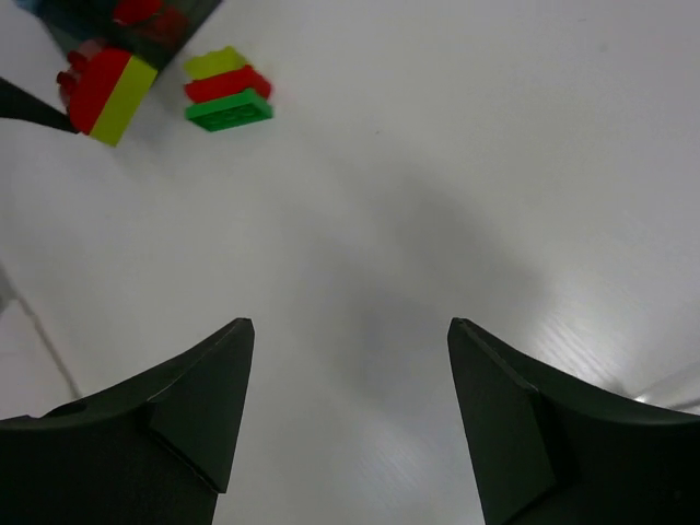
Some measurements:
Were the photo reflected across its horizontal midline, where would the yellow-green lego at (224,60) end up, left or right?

Left

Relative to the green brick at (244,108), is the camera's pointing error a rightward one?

Yes

